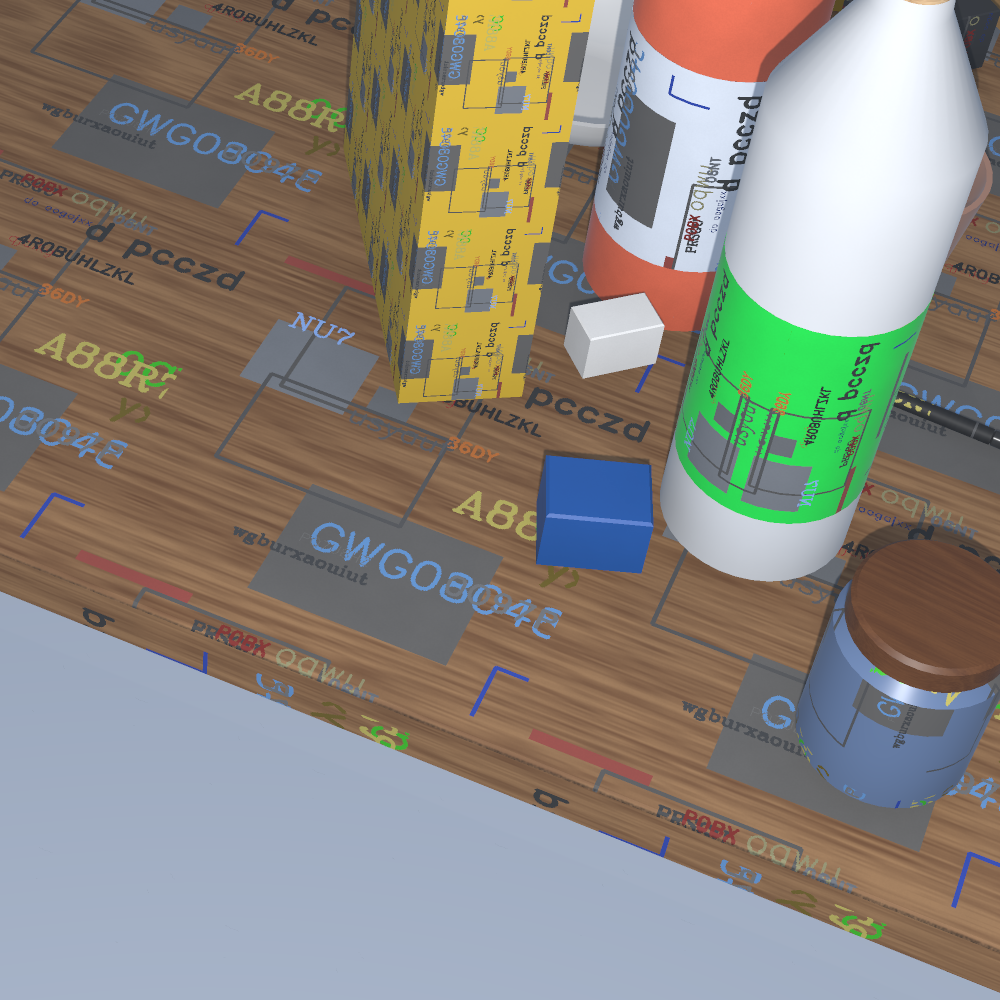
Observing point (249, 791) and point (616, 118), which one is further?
point (249, 791)

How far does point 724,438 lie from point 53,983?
0.95m

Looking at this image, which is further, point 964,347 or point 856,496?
point 964,347

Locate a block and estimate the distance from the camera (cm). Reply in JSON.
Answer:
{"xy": [594, 514], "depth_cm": 99.9}

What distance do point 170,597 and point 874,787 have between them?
0.31 meters

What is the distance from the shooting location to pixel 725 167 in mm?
1052

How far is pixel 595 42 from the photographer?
4.156 ft

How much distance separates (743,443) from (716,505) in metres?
0.04

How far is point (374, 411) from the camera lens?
3.515ft

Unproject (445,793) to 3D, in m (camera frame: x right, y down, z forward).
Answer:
(-0.045, 0.240, 1.881)

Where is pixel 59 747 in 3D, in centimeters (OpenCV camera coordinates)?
(-35.7, 20.0, 186.5)

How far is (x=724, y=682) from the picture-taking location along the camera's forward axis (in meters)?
0.99

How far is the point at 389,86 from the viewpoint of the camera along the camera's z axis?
1045mm

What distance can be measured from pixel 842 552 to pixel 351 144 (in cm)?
32.8

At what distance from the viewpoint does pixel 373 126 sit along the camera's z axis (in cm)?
109.4

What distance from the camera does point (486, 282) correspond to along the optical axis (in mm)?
1026

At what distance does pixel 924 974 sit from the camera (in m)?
1.82

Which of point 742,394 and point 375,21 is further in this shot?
point 375,21
